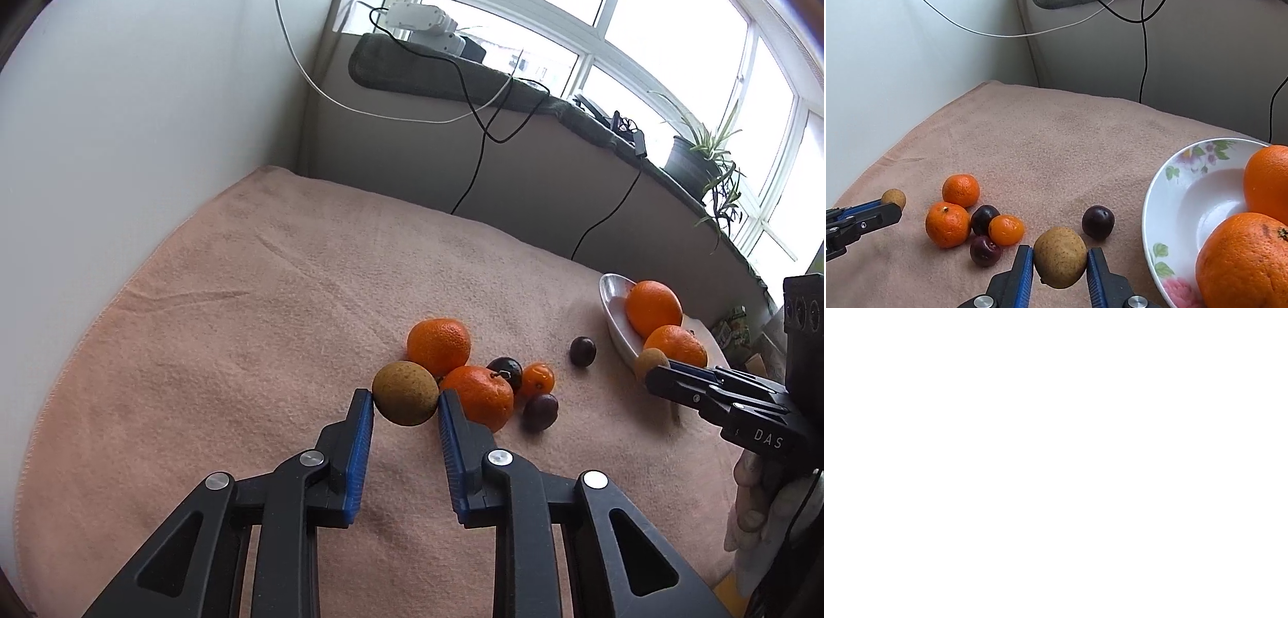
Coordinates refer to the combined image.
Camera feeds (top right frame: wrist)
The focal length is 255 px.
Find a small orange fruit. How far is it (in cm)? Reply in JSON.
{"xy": [1006, 229], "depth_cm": 19.1}
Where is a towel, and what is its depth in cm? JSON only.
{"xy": [1056, 127], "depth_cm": 29.9}
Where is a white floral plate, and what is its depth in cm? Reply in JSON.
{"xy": [1175, 185], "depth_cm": 17.8}
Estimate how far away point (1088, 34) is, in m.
0.404
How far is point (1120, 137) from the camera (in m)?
0.263
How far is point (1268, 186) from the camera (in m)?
0.127
